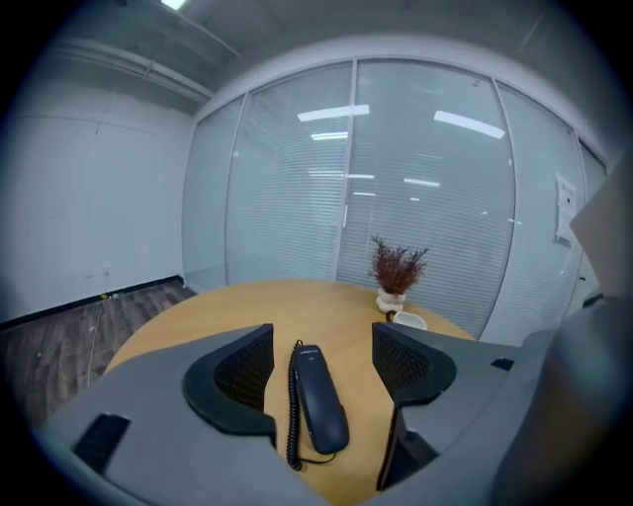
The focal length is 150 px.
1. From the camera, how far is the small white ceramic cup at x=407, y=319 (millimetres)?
371 millimetres
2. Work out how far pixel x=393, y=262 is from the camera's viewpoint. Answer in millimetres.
473 millimetres
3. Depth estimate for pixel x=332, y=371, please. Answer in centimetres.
26 centimetres
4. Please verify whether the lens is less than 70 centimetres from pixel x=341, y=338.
yes
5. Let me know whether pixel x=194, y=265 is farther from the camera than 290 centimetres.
no
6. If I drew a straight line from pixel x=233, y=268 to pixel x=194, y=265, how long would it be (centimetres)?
81 centimetres
